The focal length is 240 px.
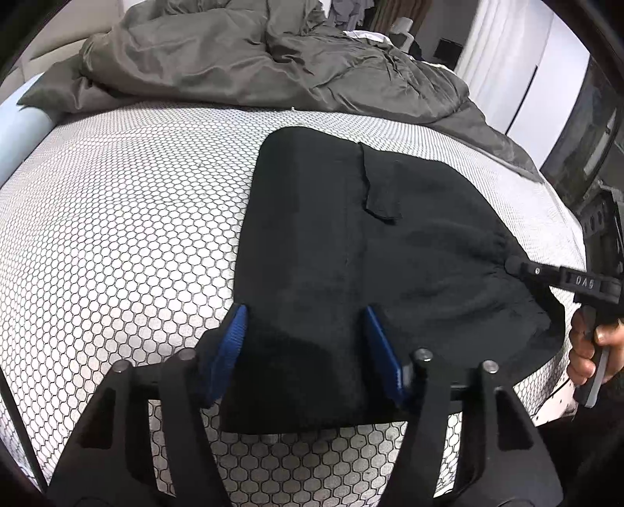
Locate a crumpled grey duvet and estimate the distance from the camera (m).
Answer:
(254,59), 0.352 m

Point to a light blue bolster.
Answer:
[20, 129]

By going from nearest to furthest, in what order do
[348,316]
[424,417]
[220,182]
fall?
[424,417], [348,316], [220,182]

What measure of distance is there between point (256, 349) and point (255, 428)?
4.1 cm

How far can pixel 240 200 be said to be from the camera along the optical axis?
0.205 metres

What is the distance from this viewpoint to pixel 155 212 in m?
0.175

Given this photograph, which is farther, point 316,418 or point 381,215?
point 381,215

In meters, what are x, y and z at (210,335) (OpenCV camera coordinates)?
(-0.038, 0.035, 0.086)

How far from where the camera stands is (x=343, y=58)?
0.416 m

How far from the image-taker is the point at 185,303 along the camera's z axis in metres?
0.134

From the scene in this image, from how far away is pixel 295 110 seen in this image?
411 mm

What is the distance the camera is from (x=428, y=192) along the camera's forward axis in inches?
8.43

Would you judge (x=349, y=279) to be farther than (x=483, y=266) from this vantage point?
No

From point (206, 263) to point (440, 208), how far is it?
208 millimetres

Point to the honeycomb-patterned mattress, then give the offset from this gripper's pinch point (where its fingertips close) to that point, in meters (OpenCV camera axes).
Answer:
[117,234], offset (-0.154, -0.046, 0.021)

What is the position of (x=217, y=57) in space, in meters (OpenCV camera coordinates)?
(-0.173, -0.370, 0.334)

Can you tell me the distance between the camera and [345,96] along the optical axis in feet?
1.360

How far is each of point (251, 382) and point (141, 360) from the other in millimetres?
69

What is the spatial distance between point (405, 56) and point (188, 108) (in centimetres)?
71.0

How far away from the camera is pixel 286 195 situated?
0.561ft
